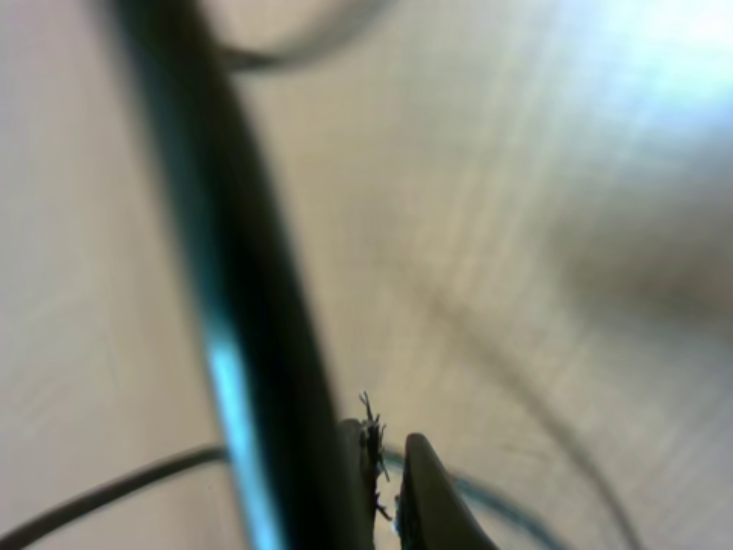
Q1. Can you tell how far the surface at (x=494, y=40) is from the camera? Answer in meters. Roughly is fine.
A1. It's roughly 0.12m from the lens.

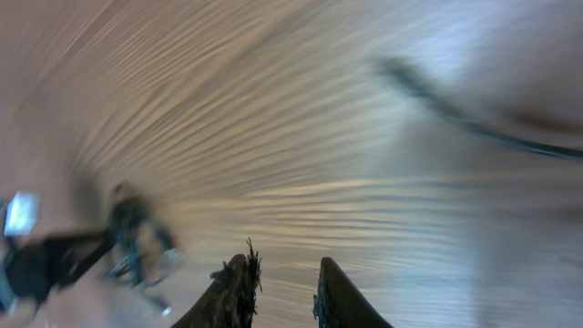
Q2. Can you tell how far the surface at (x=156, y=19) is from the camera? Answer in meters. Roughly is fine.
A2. It's roughly 0.27m from the lens.

